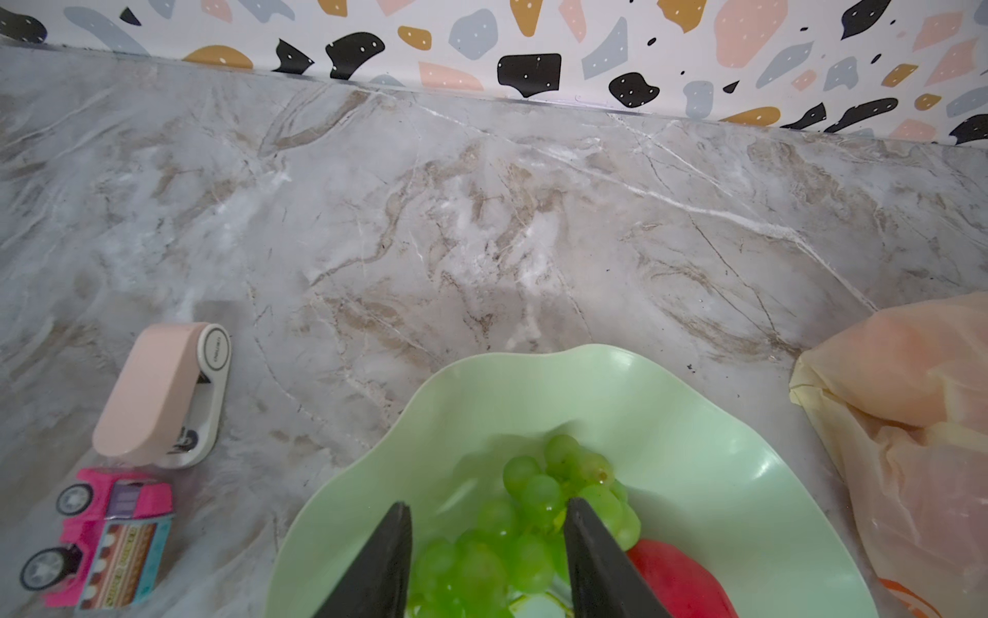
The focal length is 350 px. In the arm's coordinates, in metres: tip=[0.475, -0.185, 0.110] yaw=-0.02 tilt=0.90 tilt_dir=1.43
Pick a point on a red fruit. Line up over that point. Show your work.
Red fruit: at (691, 593)
Spot straight below the gripper: (465, 506)
Gap right in the picture ~ 0.082 m
Gap up in the picture ~ -0.026 m
Picture right, in the arm's axes = (cos(yaw), sin(yaw)) = (cos(-0.02), sin(-0.02)) = (1.000, -0.020)
Picture up, in the arm's axes = (-sin(yaw), cos(yaw)) = (0.020, 1.000)
Move = gap right * picture right + gap up * picture up = 0.082 * (1.000, -0.020) + (-0.026) * (0.020, 1.000) = (0.081, -0.028) m
New position = tip + move = (0.475, -0.185) + (0.081, -0.028) = (0.556, -0.213) m
Length of the move = sqrt(0.081**2 + (-0.028)**2) = 0.086 m
Already lined up (within 0.02 m)? 0.086 >= 0.02, so no
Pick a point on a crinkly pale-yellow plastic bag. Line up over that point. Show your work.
Crinkly pale-yellow plastic bag: at (890, 387)
Spot straight below the gripper: (465, 506)
Gap right in the picture ~ 0.234 m
Gap up in the picture ~ 0.055 m
Picture right, in the arm's axes = (cos(yaw), sin(yaw)) = (cos(-0.02), sin(-0.02)) = (1.000, -0.020)
Picture up, in the arm's axes = (-sin(yaw), cos(yaw)) = (0.020, 1.000)
Move = gap right * picture right + gap up * picture up = 0.234 * (1.000, -0.020) + 0.055 * (0.020, 1.000) = (0.235, 0.050) m
New position = tip + move = (0.475, -0.185) + (0.235, 0.050) = (0.710, -0.135) m
Length of the move = sqrt(0.235**2 + 0.050**2) = 0.240 m
Already lined up (within 0.02 m)? 0.240 >= 0.02, so no
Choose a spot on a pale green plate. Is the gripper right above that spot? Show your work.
Pale green plate: at (718, 498)
Spot straight below the gripper: (465, 506)
Gap right in the picture ~ 0.113 m
Gap up in the picture ~ 0.002 m
Picture right, in the arm's axes = (cos(yaw), sin(yaw)) = (cos(-0.02), sin(-0.02)) = (1.000, -0.020)
Picture up, in the arm's axes = (-sin(yaw), cos(yaw)) = (0.020, 1.000)
Move = gap right * picture right + gap up * picture up = 0.113 * (1.000, -0.020) + 0.002 * (0.020, 1.000) = (0.113, 0.000) m
New position = tip + move = (0.475, -0.185) + (0.113, 0.000) = (0.588, -0.185) m
Length of the move = sqrt(0.113**2 + 0.000**2) = 0.113 m
Lined up (within 0.02 m)? 0.113 >= 0.02, so no
